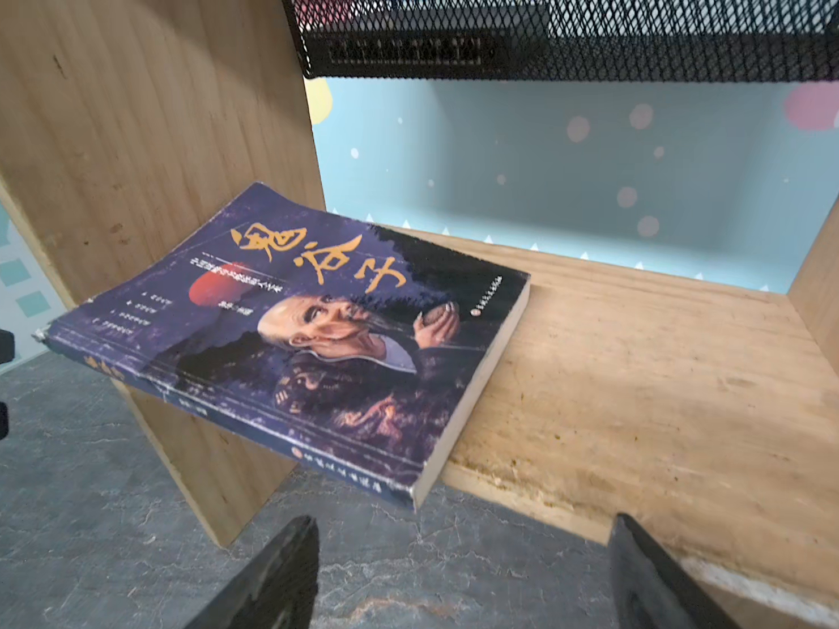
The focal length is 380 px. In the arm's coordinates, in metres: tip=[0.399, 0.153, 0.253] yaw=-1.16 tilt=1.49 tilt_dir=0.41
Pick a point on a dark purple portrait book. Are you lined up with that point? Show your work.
Dark purple portrait book: pixel (315, 329)
Going straight down, the gripper lands: below the picture
Error right in the picture ≈ -0.071 m
Error up in the picture ≈ 0.106 m
Picture right, in the arm's axes = (cos(yaw), sin(yaw)) = (cos(-1.16), sin(-1.16)) = (0.399, -0.917)
Picture up, in the arm's axes = (-sin(yaw), cos(yaw)) = (0.917, 0.399)
Move = error right × picture right + error up × picture up = -0.071 × (0.399, -0.917) + 0.106 × (0.917, 0.399) = (0.069, 0.107) m
New position = tip + move = (0.399, 0.153) + (0.069, 0.107) = (0.468, 0.260) m
Length of the move = √(0.069² + 0.107²) = 0.127 m
Lined up (within 0.02 m)? 0.127 ≥ 0.02, so no
